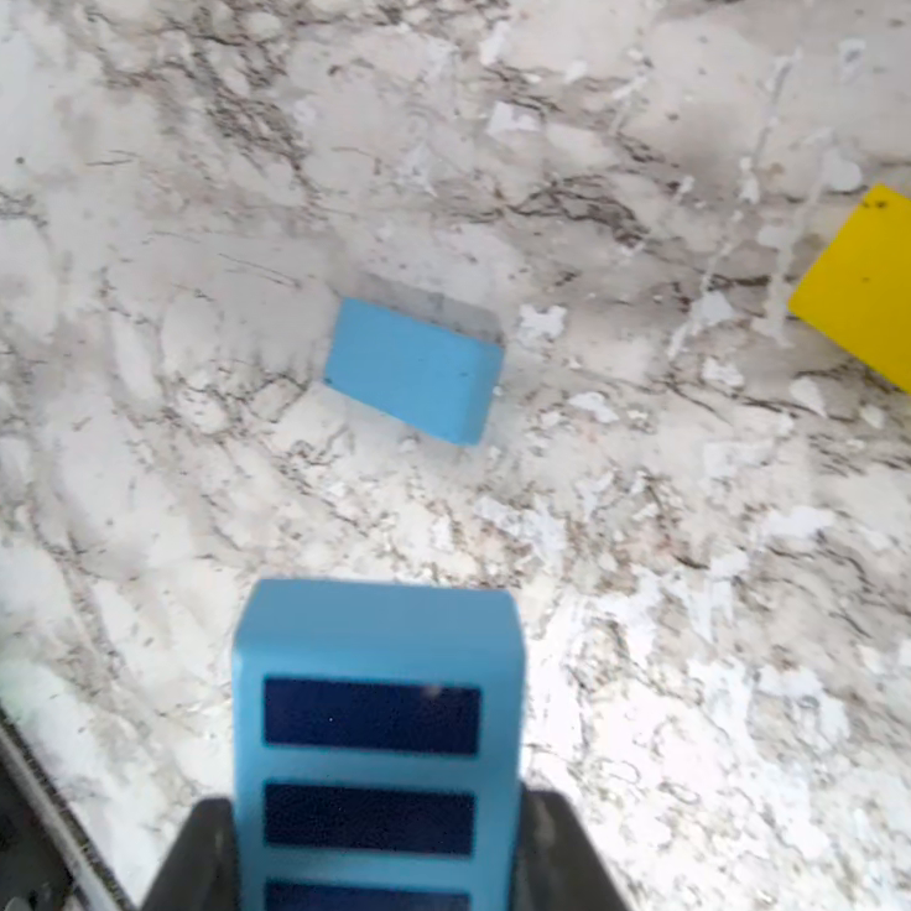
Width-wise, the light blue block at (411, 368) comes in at 2.8 centimetres.
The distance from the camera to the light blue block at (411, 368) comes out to 25.5 centimetres.
